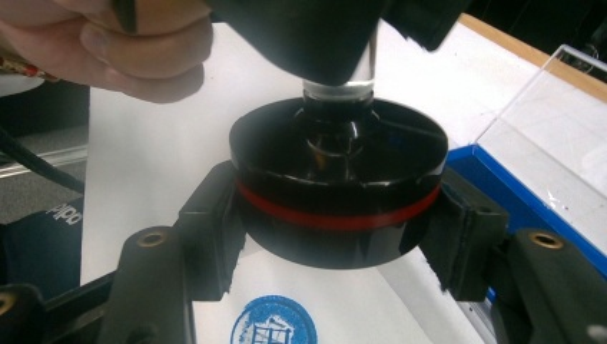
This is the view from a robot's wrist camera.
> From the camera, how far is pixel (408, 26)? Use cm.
The camera sees pixel (408, 26) at a depth of 7.7 centimeters.
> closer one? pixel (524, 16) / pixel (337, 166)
From the camera's viewpoint, the closer of pixel (524, 16) and pixel (337, 166) is pixel (337, 166).
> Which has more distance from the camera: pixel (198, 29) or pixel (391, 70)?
Ranking pixel (391, 70) and pixel (198, 29) by depth, the farther comes out as pixel (391, 70).
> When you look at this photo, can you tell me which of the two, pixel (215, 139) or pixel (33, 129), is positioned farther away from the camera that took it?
Of the pair pixel (215, 139) and pixel (33, 129), the one farther out is pixel (33, 129).
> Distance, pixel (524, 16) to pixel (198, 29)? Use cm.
A straight line from pixel (524, 16) to pixel (198, 29) would be 152.3 centimeters long.
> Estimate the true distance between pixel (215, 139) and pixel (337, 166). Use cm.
In the real scene, pixel (215, 139) and pixel (337, 166) are separated by 20.1 centimeters, point to point.
